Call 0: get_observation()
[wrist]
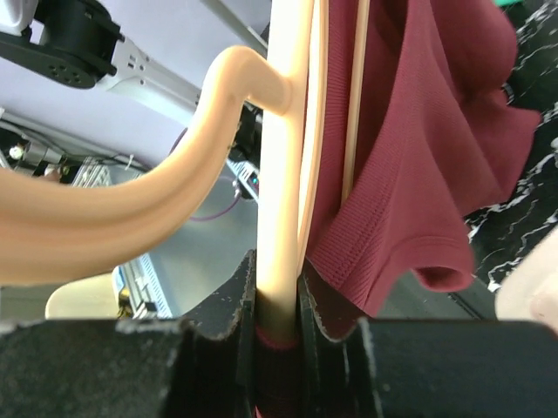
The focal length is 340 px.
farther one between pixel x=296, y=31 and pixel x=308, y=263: pixel x=308, y=263
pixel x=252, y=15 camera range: 79.6 centimeters
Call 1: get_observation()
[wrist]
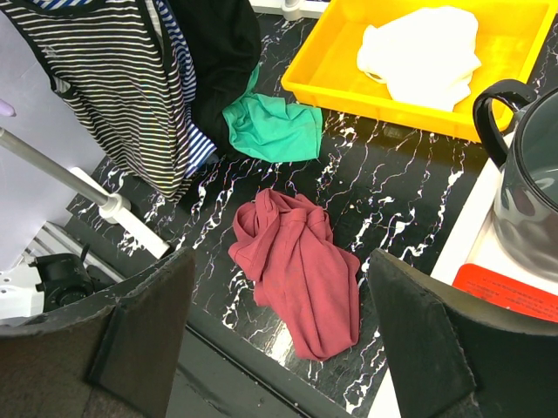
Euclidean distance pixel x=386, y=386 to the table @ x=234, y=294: 36.5 centimeters
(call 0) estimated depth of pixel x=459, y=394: 2.9 centimeters
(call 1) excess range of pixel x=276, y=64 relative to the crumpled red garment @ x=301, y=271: 27.4 centimeters
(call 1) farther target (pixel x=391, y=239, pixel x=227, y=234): pixel x=227, y=234
